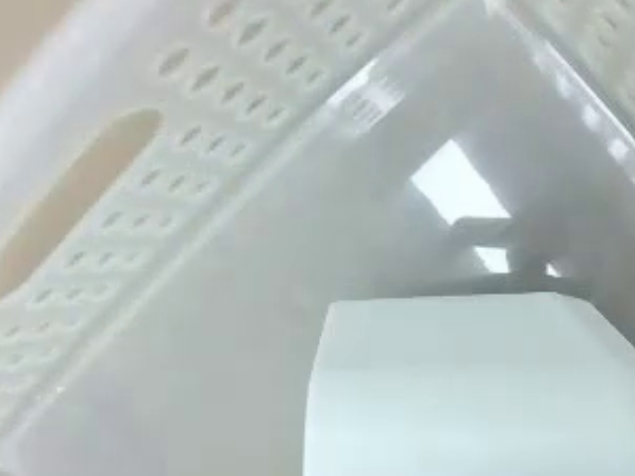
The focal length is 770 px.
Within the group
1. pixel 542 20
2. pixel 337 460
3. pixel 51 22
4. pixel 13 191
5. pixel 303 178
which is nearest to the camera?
pixel 337 460

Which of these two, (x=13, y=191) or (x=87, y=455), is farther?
(x=87, y=455)

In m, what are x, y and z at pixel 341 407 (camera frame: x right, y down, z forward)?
(0.003, 0.018, 0.082)

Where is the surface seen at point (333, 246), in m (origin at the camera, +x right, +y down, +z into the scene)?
(0.004, 0.002, 0.181)

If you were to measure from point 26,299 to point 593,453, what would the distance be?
4.88 inches

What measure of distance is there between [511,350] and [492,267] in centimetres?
8.3

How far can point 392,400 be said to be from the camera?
0.082 m

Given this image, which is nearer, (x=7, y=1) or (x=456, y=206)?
(x=456, y=206)

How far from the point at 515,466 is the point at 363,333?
30 mm

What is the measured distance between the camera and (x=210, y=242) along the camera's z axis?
189 mm

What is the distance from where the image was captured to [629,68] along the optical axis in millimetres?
138

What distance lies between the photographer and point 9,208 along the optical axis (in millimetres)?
128

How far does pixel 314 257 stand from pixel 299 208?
0.012 m

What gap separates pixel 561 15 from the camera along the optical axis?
149 millimetres

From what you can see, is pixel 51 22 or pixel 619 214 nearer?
pixel 619 214

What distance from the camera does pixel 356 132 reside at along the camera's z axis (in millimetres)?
180

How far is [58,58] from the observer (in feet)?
0.386

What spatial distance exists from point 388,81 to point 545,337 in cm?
9.9

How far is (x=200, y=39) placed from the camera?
127mm

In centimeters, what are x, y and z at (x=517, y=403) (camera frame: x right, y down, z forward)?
(2.2, 1.8, 8.0)

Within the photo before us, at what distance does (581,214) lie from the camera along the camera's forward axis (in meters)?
0.166

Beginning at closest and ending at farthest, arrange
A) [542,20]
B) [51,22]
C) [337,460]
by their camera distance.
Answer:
1. [337,460]
2. [542,20]
3. [51,22]
